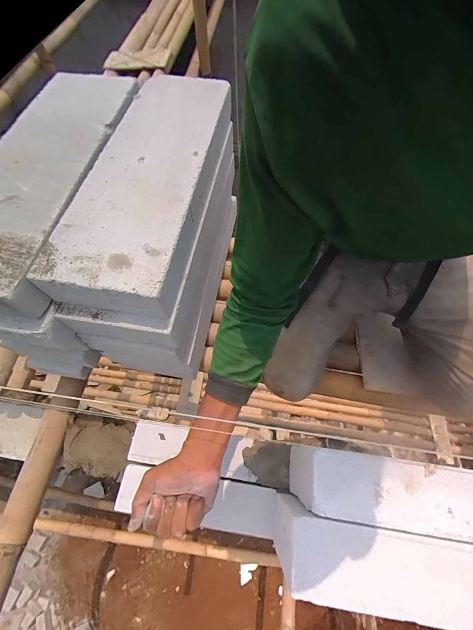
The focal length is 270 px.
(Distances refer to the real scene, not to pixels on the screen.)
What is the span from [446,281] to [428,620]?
1.637ft

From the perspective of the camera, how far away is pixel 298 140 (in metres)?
0.197

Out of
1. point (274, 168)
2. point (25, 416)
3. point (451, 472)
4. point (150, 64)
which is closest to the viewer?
point (274, 168)

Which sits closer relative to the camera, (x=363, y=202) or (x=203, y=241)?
(x=363, y=202)

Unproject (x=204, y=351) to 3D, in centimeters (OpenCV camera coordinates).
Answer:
(-8.9, 10.0, 73.6)

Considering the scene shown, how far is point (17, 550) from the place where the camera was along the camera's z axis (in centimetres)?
59.5

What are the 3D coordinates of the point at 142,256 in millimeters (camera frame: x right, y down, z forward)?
(-142, -88, 407)

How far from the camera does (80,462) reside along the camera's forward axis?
681mm

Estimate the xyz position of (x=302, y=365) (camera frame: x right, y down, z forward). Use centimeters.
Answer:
(14.1, 10.7, 57.6)

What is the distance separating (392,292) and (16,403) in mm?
1011

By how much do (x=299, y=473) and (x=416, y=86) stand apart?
554 mm

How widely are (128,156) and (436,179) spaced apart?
49.5cm

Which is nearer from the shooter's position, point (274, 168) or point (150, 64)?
point (274, 168)

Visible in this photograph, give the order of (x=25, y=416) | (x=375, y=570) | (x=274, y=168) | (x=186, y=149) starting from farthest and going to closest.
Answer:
(x=25, y=416) > (x=186, y=149) > (x=375, y=570) > (x=274, y=168)

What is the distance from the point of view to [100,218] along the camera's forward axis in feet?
1.434

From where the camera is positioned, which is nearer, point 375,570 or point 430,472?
point 375,570

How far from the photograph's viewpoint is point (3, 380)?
0.636m

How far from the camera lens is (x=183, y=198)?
0.459 meters

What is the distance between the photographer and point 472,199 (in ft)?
0.734

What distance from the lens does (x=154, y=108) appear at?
0.582 meters

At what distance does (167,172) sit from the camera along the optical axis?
1.599 feet

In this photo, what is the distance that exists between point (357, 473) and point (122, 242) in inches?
17.94

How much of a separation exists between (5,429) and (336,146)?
1018 millimetres
